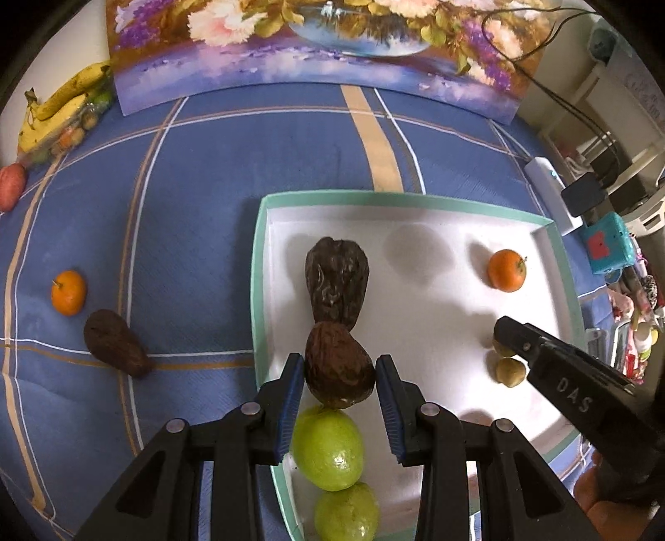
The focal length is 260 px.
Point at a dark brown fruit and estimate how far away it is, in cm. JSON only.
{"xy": [340, 376], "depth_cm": 10.5}
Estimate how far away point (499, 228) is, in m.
0.21
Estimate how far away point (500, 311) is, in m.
0.18
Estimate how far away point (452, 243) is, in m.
0.19
